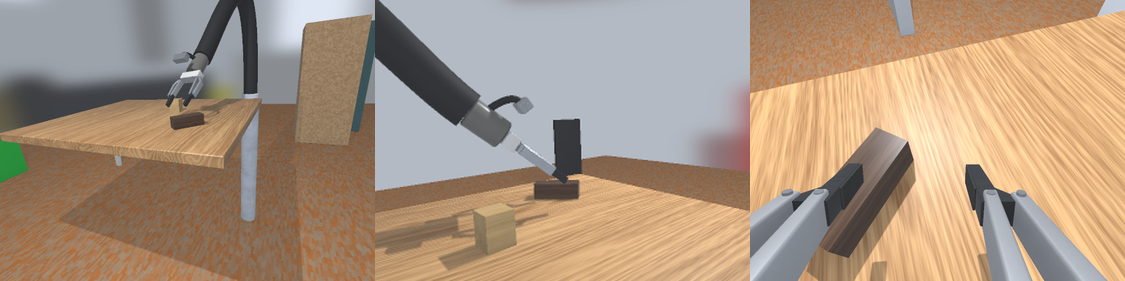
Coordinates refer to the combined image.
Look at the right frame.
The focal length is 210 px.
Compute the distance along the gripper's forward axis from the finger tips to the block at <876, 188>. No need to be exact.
About 1 inch along the axis.
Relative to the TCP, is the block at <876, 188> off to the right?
no
